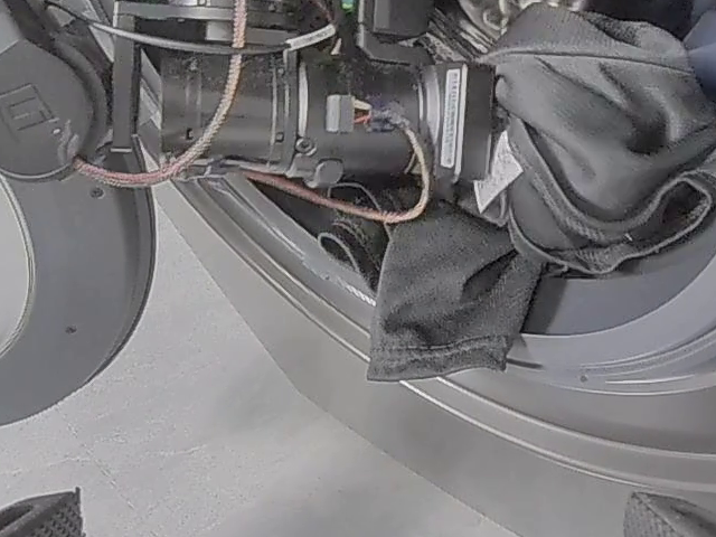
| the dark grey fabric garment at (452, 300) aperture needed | 0.07 m. |
